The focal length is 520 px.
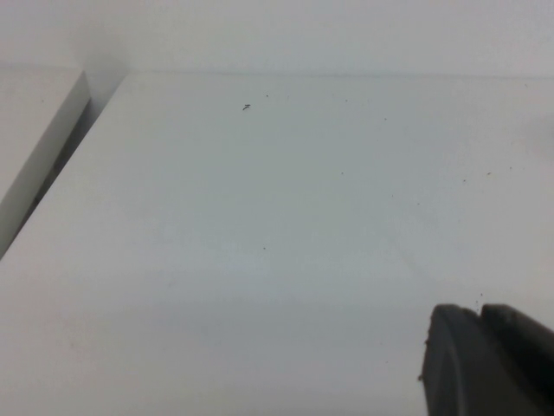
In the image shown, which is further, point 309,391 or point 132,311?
point 132,311

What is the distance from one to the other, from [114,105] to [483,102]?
0.360 metres

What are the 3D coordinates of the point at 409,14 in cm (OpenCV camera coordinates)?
(13.2, -19.5, 51.2)

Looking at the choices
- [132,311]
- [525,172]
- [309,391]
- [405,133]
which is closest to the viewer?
[309,391]

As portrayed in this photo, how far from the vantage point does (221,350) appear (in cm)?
29.5

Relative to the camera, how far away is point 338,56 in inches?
21.46

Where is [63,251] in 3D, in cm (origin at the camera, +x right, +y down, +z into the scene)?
(-14.2, 2.5, 35.6)

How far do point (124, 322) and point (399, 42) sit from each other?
0.388 m

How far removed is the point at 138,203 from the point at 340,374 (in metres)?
0.205

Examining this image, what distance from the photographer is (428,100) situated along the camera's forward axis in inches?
20.19

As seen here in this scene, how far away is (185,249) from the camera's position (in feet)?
1.177

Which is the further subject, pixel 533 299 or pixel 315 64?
pixel 315 64

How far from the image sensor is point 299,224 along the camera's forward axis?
1.238 feet

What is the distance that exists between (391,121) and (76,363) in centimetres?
33.8

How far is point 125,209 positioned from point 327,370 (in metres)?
0.198

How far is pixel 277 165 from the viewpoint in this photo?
0.437m

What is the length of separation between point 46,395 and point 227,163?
230mm

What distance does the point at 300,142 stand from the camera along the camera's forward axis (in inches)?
18.28

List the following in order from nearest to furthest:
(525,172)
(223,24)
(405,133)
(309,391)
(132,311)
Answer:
1. (309,391)
2. (132,311)
3. (525,172)
4. (405,133)
5. (223,24)

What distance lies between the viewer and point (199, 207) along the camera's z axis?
1.294ft

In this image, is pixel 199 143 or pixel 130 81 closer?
pixel 199 143

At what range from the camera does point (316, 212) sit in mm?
387

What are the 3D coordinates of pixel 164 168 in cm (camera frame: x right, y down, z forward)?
(-9.1, -3.8, 43.5)
